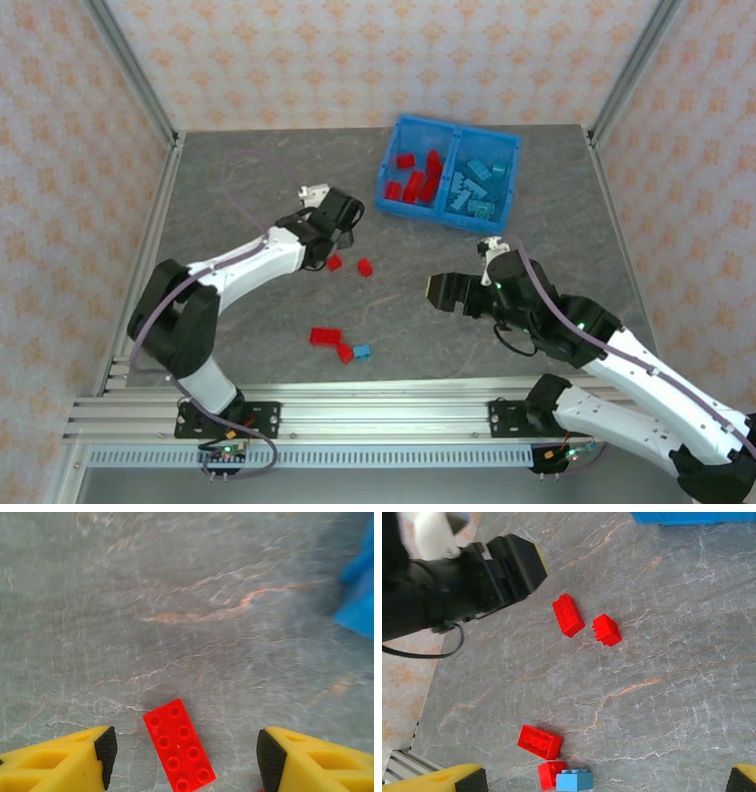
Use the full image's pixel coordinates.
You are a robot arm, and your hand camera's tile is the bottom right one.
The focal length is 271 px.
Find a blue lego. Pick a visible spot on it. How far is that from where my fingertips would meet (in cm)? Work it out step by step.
Where the fingertips would meet: pixel (606, 775), depth: about 9.3 cm
Blue lego: pixel (574, 780), depth: about 31.2 cm
Ahead = object depth - fingertip depth = 31.2 - 9.3 = 21.9 cm
Right of the fingertips: about -3.6 cm
Down from the fingertips: about 8.7 cm
Straight-line distance = sqrt(ahead^2 + right^2 + down^2) = sqrt(21.9^2 + (-3.6)^2 + 8.7^2) = 23.8 cm
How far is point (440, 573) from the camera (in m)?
0.231
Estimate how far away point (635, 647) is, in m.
0.350
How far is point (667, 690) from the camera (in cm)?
31.2
